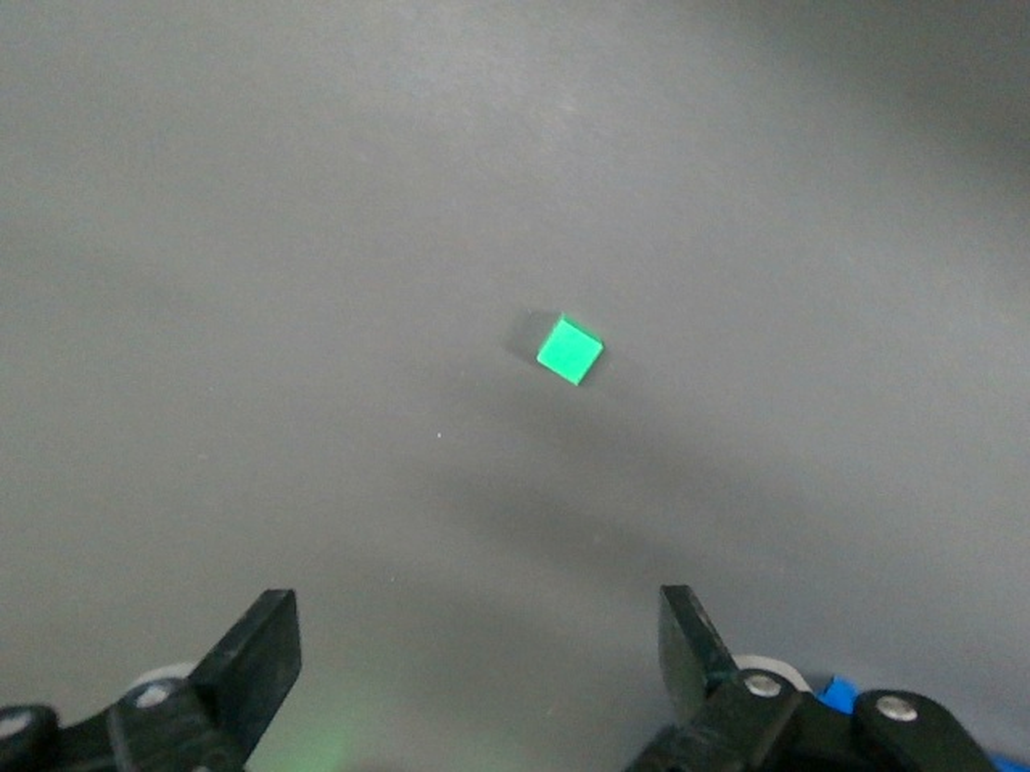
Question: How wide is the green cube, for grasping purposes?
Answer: 3.9cm.

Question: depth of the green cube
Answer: 46.0cm.

